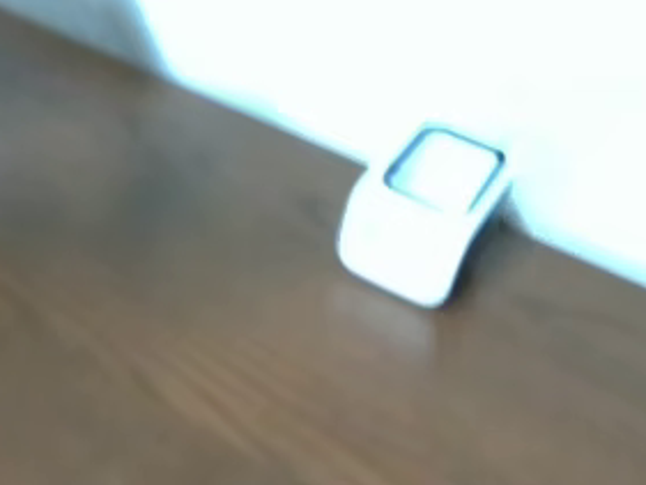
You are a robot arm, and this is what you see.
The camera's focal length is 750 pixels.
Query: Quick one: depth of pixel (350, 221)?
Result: 527 millimetres
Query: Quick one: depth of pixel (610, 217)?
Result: 595 millimetres
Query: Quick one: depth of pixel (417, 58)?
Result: 644 millimetres
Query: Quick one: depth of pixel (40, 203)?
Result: 561 millimetres
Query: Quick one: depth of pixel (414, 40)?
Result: 639 millimetres
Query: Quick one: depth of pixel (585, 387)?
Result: 475 millimetres
